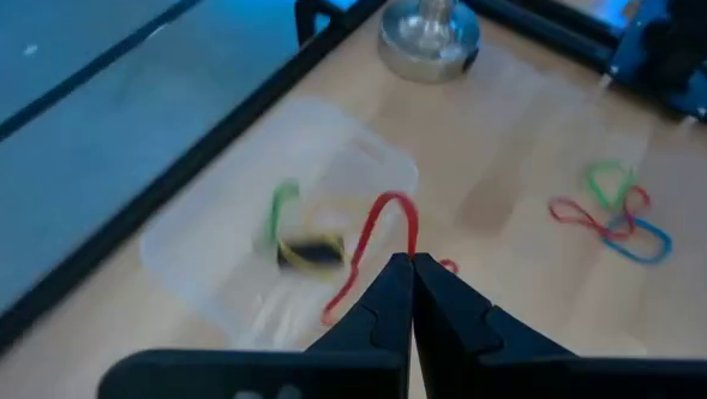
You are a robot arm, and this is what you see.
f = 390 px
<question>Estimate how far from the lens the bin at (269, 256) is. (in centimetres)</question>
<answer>36.8 cm or so.</answer>
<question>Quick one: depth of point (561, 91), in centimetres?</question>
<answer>It's about 48.1 cm away.</answer>
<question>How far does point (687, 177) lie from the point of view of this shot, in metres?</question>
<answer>It's about 0.428 m away.</answer>
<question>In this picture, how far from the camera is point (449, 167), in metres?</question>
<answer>It's roughly 0.423 m from the lens.</answer>
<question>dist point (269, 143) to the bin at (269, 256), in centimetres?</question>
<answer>Best guess: 13.0 cm.</answer>
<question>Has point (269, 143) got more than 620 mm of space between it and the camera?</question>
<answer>No.</answer>
